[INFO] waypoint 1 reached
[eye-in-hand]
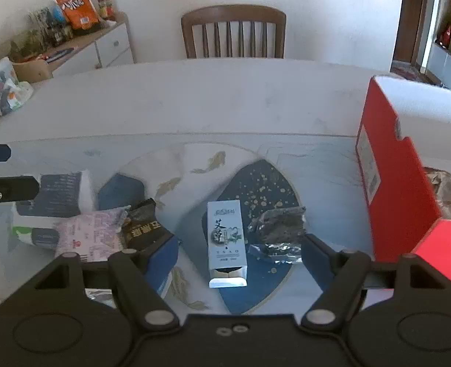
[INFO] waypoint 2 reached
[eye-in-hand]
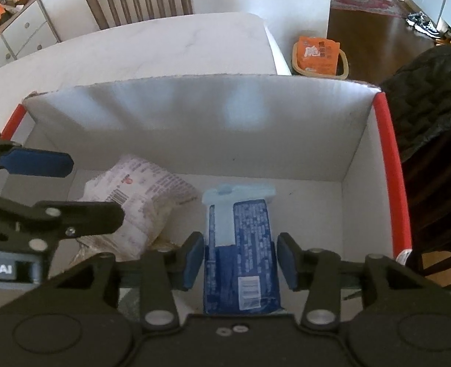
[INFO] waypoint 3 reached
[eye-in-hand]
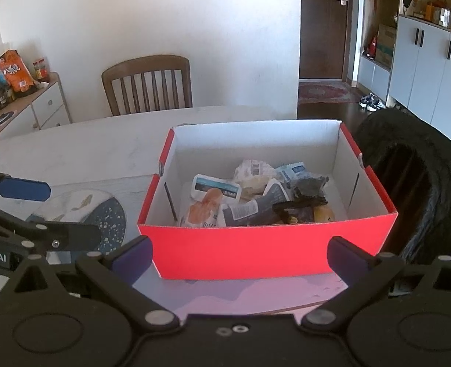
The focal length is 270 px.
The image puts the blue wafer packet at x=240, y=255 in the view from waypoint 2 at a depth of 157 mm.
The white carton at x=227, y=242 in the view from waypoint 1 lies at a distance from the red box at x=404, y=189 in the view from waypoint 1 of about 153 mm.
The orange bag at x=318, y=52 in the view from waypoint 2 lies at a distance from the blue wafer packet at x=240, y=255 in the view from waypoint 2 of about 1060 mm.
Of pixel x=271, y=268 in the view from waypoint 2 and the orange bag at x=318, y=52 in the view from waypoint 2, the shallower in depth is pixel x=271, y=268 in the view from waypoint 2.
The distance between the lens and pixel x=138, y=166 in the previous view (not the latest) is 187 mm.
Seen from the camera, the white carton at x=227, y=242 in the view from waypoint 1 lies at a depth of 226 mm.
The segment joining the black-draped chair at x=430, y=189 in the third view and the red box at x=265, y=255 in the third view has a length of 385 mm.
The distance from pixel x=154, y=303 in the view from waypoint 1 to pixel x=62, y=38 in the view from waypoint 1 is 1284 mm.
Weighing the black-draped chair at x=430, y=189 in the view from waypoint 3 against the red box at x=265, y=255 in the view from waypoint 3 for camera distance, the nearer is the red box.
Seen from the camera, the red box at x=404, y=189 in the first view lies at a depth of 184 mm.
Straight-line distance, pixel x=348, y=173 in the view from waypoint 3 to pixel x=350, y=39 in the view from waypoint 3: 2957 mm.
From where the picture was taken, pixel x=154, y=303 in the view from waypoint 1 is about 65 mm away.
